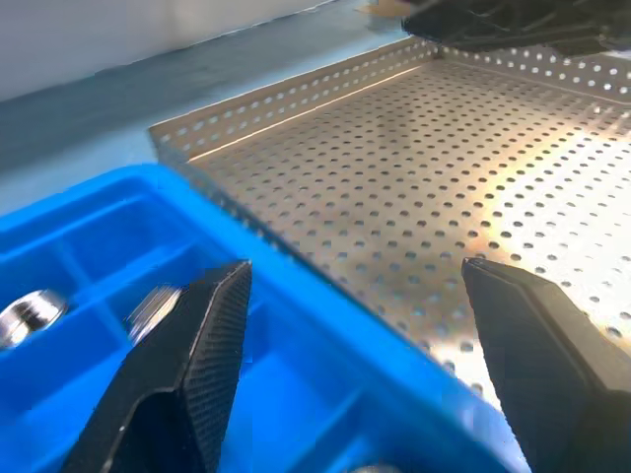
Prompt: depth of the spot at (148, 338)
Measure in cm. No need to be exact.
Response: 7 centimeters

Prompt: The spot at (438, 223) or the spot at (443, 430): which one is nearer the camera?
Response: the spot at (443, 430)

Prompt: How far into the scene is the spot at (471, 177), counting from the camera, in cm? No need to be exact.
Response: 30 centimeters

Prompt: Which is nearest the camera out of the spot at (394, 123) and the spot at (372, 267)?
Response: the spot at (372, 267)

